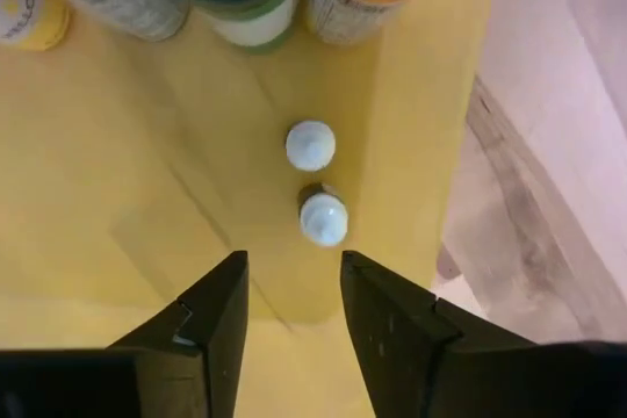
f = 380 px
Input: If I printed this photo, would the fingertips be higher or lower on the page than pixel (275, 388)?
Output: In the photo, the fingertips appear higher than pixel (275, 388).
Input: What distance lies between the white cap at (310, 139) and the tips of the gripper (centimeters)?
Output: Around 4.3 cm to the white cap at (310, 139).
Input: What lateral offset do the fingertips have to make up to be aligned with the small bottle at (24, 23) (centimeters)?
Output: Estimate: 9.6 cm left.
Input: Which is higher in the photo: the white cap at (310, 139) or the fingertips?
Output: In the photo, the white cap at (310, 139) appears higher than the fingertips.
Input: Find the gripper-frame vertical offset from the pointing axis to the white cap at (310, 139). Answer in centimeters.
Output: Move 3.3 cm up.
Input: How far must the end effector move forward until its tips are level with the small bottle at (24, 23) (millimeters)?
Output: Looks like 51 mm.
